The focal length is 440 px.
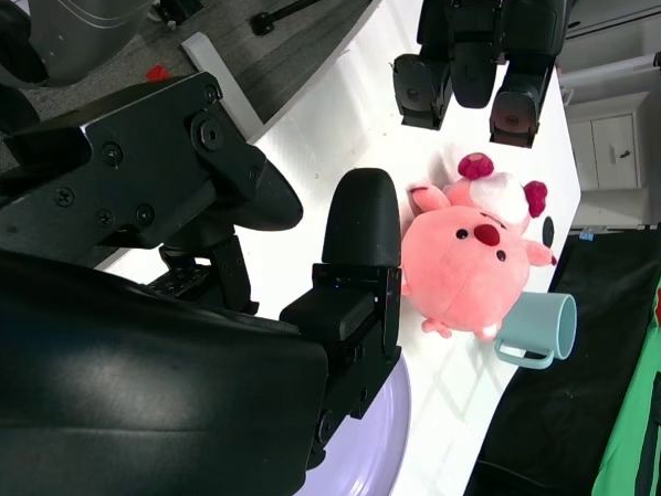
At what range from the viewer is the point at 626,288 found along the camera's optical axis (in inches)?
43.14

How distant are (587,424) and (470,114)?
0.74 m

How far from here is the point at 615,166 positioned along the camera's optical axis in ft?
7.11

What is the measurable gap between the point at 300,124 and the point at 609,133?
7.574 feet

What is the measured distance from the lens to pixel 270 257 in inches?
12.71

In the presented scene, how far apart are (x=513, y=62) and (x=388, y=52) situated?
0.16 m

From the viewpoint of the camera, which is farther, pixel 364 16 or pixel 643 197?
pixel 643 197

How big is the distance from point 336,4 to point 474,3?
1.32 metres

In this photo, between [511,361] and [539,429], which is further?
[539,429]

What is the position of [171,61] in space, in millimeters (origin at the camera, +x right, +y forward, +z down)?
(-360, 992, -424)

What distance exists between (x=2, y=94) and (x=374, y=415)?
2.542 feet

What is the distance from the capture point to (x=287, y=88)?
1253mm

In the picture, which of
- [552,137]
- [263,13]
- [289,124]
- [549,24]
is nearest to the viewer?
[549,24]

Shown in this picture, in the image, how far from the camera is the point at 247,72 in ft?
3.77

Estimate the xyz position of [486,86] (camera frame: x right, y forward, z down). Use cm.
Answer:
(10.0, 27.7, -10.3)

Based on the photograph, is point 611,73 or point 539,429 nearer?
point 539,429

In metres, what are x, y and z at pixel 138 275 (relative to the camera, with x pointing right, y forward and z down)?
(-0.113, 0.257, 0.016)

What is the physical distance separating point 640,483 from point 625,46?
2200mm

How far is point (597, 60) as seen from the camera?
233.2cm

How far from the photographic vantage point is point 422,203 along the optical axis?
447 mm

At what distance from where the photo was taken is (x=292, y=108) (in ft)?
1.09

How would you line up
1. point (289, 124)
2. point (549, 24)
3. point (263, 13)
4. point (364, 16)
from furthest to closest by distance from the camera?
point (263, 13) > point (364, 16) > point (289, 124) > point (549, 24)

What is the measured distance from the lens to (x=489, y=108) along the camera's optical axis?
0.58 m
